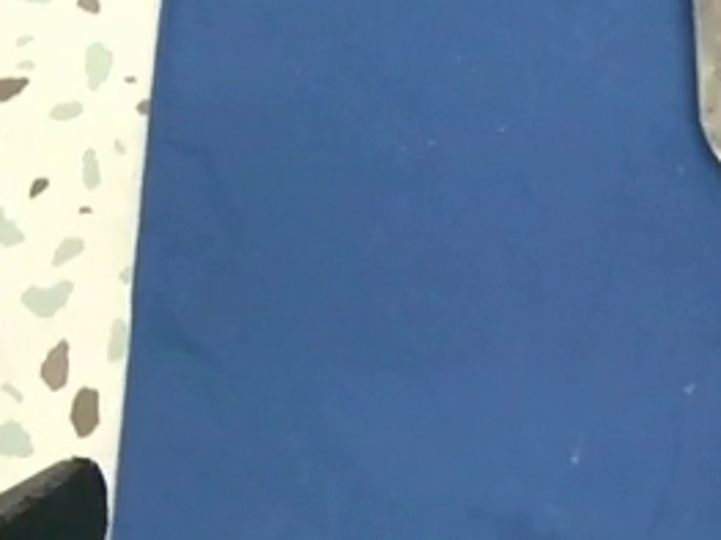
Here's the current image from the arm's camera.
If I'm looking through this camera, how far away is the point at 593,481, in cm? 42.3 centimeters
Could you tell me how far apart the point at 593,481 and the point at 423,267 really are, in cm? 11.2 centimeters
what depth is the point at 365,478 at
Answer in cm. 43.5 centimeters
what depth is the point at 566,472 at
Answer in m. 0.425 meters
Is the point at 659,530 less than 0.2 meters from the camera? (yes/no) No
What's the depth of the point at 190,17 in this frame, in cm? 47.7 centimeters
